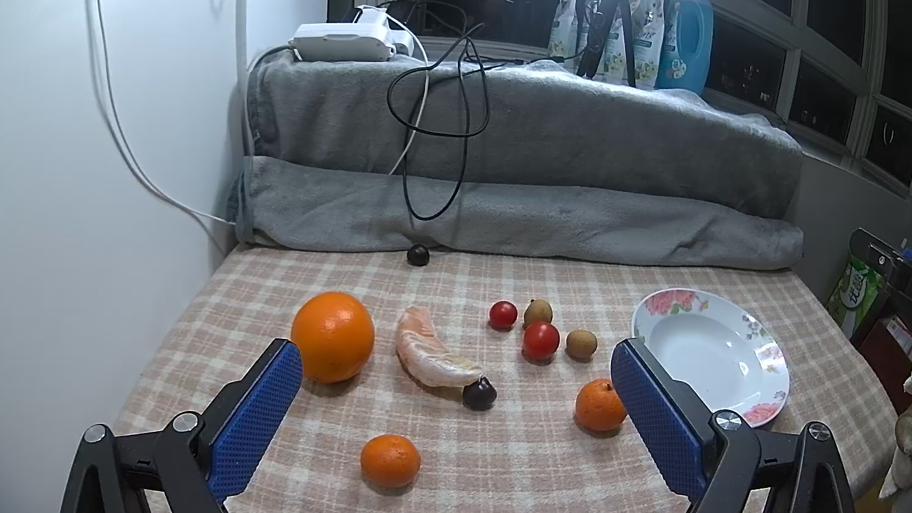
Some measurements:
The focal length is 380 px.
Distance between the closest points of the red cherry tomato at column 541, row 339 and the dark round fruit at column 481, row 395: 5 cm
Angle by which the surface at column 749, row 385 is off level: 31 deg
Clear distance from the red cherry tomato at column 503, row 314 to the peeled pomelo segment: 5 cm
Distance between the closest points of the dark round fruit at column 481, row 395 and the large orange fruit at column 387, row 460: 6 cm
